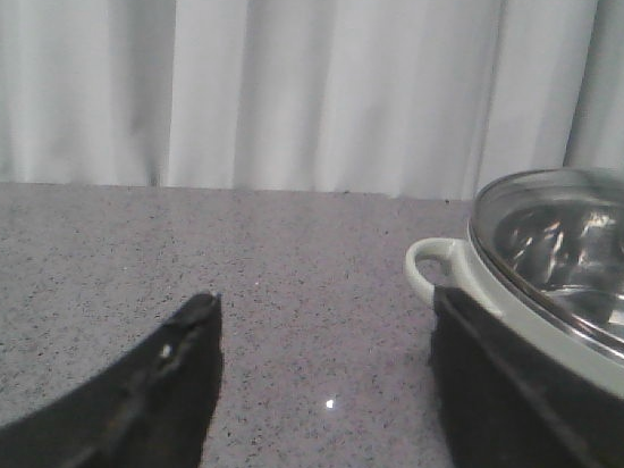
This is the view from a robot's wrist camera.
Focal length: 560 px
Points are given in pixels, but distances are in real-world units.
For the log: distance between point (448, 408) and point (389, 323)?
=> 36.3 cm
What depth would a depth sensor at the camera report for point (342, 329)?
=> 45.3 cm
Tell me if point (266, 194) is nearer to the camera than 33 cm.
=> Nope
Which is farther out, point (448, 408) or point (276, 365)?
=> Point (276, 365)
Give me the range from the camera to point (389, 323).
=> 46.4 cm
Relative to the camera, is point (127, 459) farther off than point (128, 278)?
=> Nope
